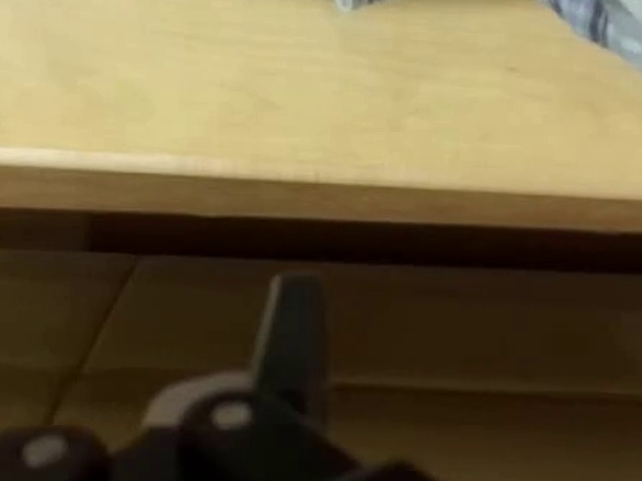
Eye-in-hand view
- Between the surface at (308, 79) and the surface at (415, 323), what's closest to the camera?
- the surface at (308, 79)
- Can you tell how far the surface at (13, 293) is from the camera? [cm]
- about 113.3 centimetres
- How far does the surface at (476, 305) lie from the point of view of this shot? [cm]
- about 108.4 centimetres
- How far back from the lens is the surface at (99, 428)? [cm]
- about 95.3 centimetres
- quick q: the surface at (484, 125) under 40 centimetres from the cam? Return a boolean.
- false
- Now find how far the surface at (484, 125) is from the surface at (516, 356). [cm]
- about 40.4 centimetres
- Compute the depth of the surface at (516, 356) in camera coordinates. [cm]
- about 101.3 centimetres
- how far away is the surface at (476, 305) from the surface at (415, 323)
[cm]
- about 7.0 centimetres
